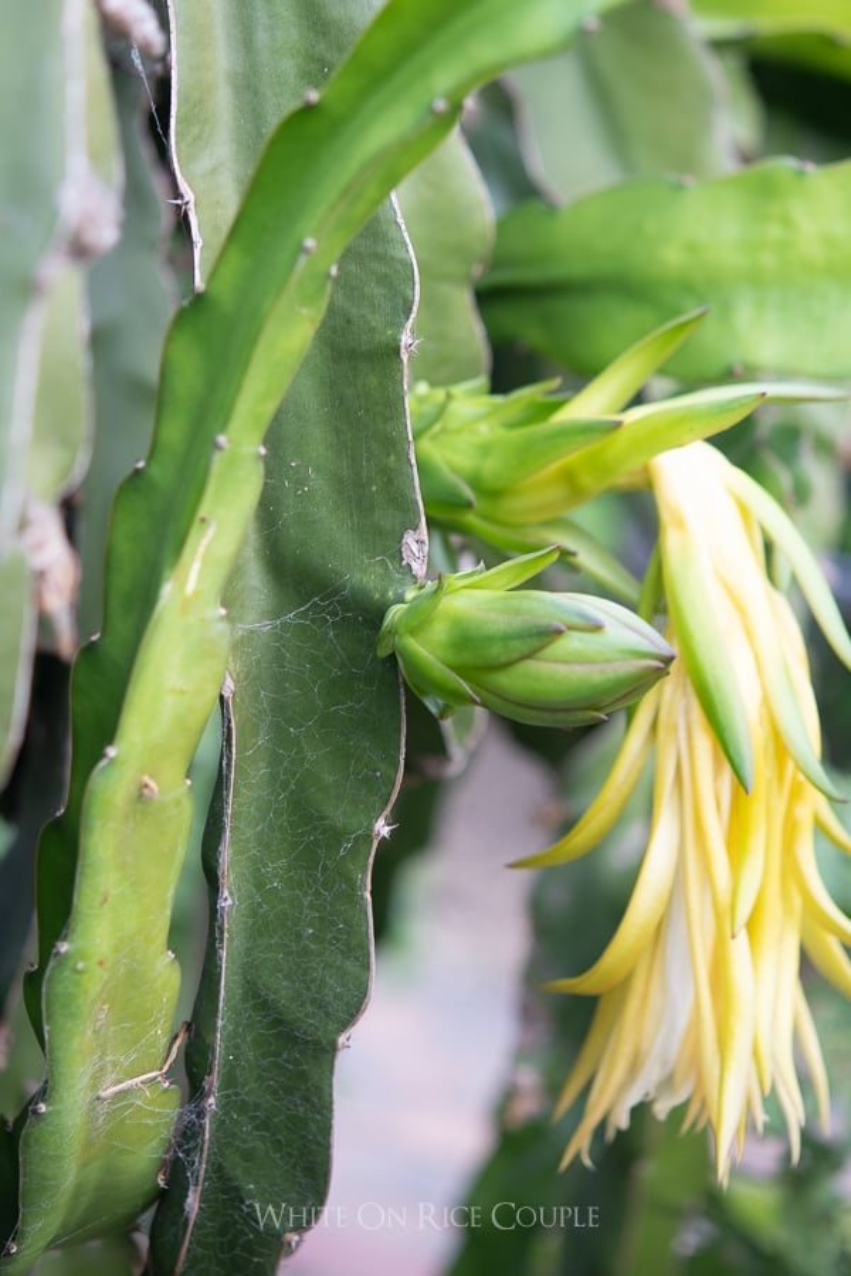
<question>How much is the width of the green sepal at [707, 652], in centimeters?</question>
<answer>1.2 centimetres</answer>
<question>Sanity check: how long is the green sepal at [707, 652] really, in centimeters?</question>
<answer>7.6 centimetres</answer>
